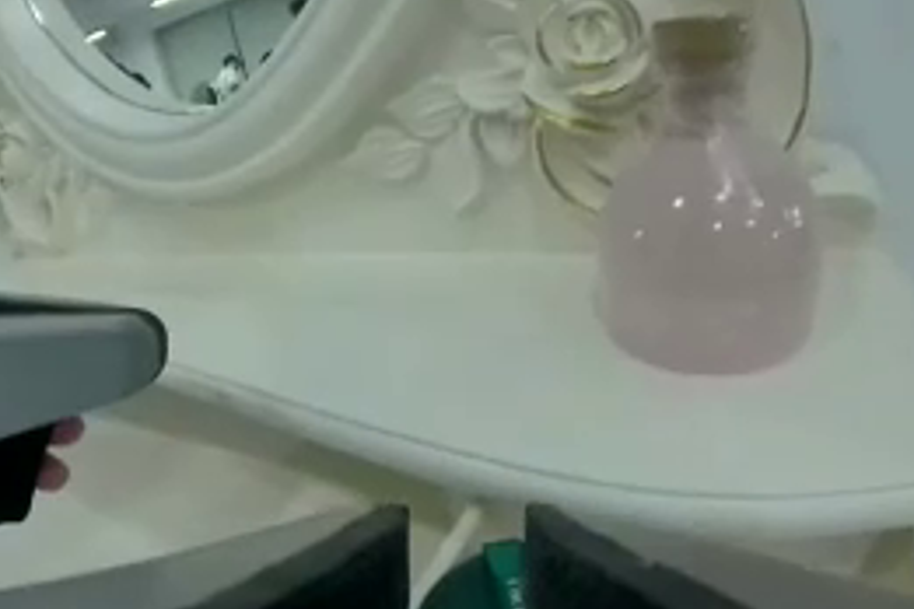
- true width of the pink bottle: 6.2 centimeters.
- the pink bottle distance from viewpoint: 14.4 centimeters.
